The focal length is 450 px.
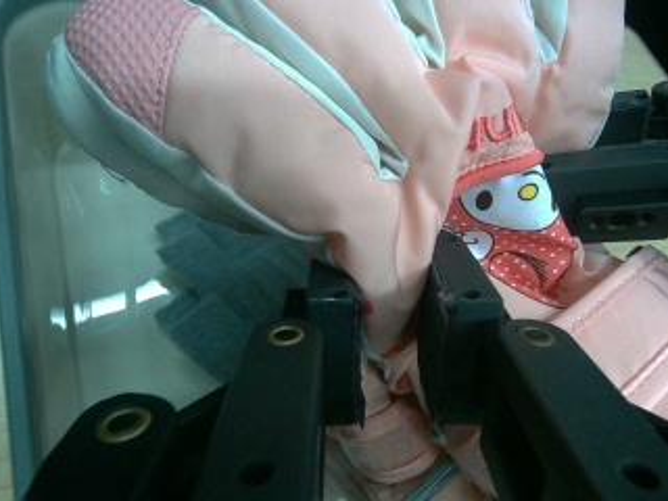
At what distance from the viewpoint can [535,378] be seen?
5.9cm

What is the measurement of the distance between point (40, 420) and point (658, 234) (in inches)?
6.17

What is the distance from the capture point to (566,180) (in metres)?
0.091

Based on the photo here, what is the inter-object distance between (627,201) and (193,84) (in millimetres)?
84

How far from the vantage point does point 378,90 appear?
77mm

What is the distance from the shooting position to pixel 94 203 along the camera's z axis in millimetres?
226

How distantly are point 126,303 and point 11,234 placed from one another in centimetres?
8.7

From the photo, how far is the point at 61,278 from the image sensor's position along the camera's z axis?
20.3 cm

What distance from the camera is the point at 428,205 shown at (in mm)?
84

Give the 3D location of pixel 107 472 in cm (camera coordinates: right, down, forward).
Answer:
(-2.5, 2.4, 5.0)

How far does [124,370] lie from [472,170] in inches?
6.87

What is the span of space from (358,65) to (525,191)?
42 millimetres

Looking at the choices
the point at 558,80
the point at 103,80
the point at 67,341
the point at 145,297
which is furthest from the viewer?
the point at 145,297

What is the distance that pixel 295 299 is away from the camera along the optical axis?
0.089 metres

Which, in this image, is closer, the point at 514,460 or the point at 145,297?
the point at 514,460

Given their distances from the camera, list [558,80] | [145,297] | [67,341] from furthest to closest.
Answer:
[145,297] → [67,341] → [558,80]

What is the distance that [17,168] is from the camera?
5.85 inches

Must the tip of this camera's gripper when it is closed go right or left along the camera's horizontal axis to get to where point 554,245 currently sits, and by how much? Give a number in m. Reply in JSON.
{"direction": "right", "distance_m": 0.034}

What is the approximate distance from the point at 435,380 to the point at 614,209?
0.050 m

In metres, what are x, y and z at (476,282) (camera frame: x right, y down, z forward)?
(0.025, 0.006, 0.078)

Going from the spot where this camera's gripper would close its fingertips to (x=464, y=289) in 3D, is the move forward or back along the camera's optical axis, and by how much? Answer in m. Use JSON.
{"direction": "back", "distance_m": 0.037}

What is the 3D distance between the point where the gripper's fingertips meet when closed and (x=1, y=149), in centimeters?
12.2

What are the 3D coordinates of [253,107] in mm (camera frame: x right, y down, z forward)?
(-13, -23, 72)

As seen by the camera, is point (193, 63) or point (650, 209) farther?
point (650, 209)

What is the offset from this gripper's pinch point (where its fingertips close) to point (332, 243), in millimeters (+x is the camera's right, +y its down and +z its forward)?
(-12, -9, -30)

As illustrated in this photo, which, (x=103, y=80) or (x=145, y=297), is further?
(x=145, y=297)

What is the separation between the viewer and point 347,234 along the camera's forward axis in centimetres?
8.1
